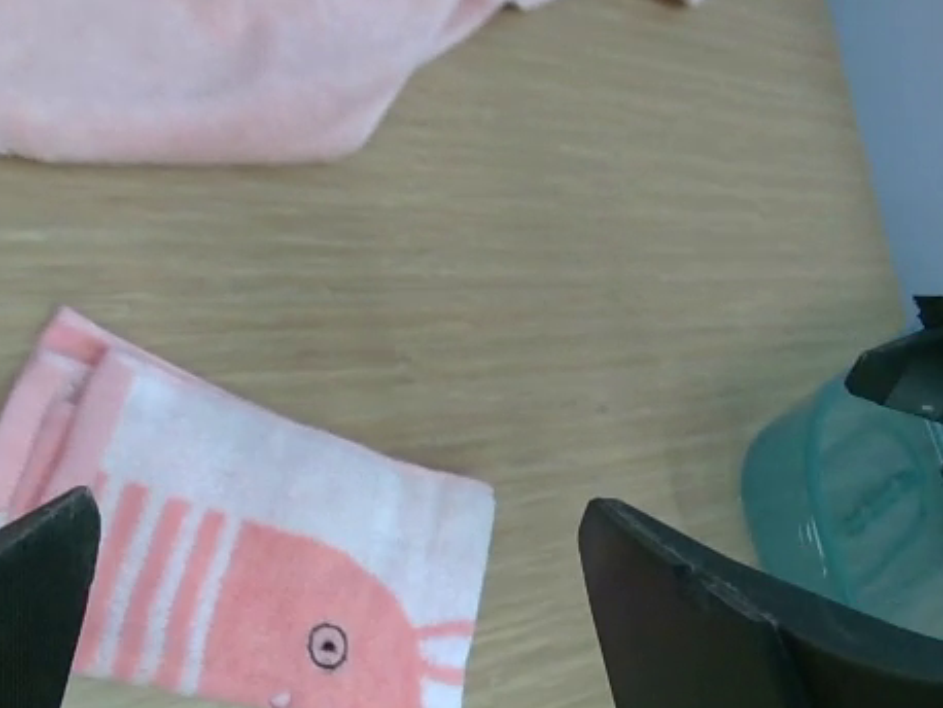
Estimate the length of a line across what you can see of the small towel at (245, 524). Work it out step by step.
Real size ≈ 12.9 cm
Edge pixels: (177, 690), (289, 420)
Apparent size = √((289 − 177)² + (690 − 420)²) = 292 px
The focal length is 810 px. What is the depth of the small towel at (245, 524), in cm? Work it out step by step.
Depth = focal length × real size ÷ apparent size = 810 × 12.9 ÷ 292 = 35.8 cm
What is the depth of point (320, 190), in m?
0.424
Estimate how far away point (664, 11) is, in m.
0.609
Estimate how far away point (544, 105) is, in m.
0.522
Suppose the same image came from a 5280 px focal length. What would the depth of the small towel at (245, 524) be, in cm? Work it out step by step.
Depth = focal length × real size ÷ apparent size = 5280 × 12.9 ÷ 292 = 233.3 cm
